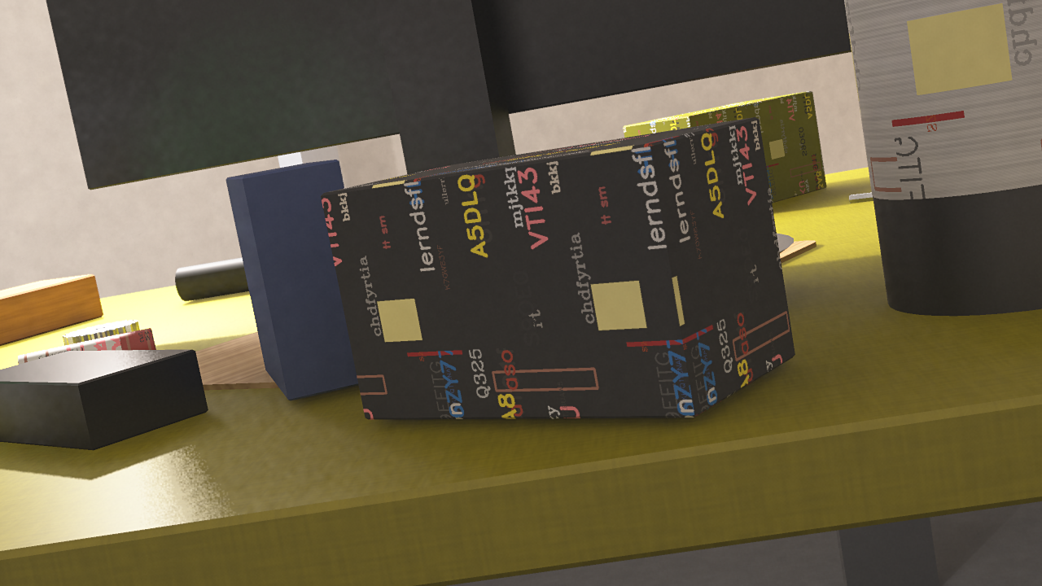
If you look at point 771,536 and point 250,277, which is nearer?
point 771,536

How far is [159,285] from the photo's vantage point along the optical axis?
405.1cm

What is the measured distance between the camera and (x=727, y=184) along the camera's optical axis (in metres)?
0.381

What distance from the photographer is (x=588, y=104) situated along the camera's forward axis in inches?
192.35

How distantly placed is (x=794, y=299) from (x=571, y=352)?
0.176 m

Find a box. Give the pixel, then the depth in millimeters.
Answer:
(566,280), 373 millimeters

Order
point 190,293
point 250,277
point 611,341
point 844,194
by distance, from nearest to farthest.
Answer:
point 611,341
point 250,277
point 844,194
point 190,293

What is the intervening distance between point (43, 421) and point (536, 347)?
0.217 meters

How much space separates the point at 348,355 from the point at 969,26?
245 millimetres

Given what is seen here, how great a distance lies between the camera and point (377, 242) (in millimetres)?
411

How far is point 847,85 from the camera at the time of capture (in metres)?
5.590

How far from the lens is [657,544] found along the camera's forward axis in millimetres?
342

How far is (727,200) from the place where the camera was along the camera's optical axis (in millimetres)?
380

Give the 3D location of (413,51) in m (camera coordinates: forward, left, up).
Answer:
(0.705, 0.058, 0.129)

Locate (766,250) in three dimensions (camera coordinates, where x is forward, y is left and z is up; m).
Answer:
(0.398, -0.074, 0.013)

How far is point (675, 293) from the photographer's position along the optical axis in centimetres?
35.3

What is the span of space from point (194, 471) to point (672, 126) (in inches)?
20.67

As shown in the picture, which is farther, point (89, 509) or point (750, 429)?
point (89, 509)
